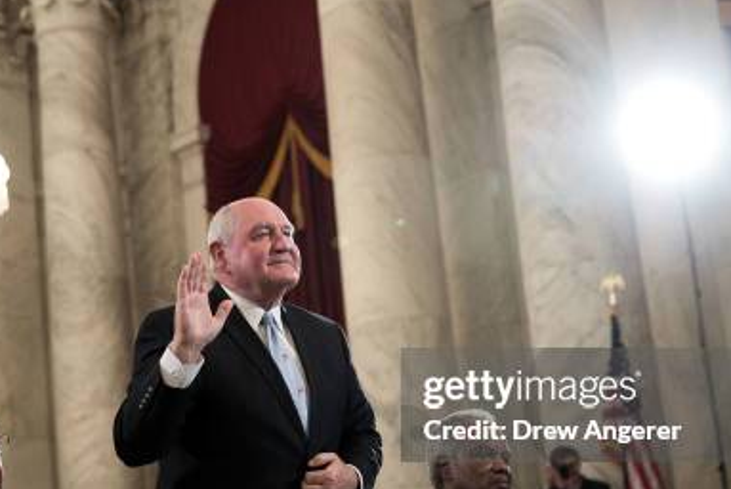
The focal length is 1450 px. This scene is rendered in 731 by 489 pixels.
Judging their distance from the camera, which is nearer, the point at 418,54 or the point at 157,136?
the point at 418,54

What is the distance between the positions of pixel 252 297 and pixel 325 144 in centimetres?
801

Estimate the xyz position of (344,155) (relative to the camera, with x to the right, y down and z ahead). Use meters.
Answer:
(-0.14, -0.60, 9.85)

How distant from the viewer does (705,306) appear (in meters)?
9.17

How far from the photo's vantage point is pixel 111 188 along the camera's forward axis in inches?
501

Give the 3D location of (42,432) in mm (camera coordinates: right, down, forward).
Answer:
(-2994, 1745, 13291)

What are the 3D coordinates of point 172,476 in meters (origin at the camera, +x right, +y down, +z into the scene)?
(-0.48, 0.58, 3.57)

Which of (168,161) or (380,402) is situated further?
(168,161)

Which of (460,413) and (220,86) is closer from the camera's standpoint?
(460,413)

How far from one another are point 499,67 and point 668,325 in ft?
6.69

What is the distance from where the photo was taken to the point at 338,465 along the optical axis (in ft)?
11.5

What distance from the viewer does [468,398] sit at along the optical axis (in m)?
7.33

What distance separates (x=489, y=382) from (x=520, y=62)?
1.97 metres

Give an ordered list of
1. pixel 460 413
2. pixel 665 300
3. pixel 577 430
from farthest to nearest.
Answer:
pixel 665 300 > pixel 577 430 > pixel 460 413

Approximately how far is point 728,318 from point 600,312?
3.82ft

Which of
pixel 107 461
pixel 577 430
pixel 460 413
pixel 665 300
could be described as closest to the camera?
pixel 460 413

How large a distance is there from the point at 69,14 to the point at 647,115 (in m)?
5.80

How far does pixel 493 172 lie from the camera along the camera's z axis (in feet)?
34.3

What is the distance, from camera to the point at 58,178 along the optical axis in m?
12.5

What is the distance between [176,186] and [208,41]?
1383mm

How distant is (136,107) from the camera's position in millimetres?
13832

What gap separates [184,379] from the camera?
3.34m

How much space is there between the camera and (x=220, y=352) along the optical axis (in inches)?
142
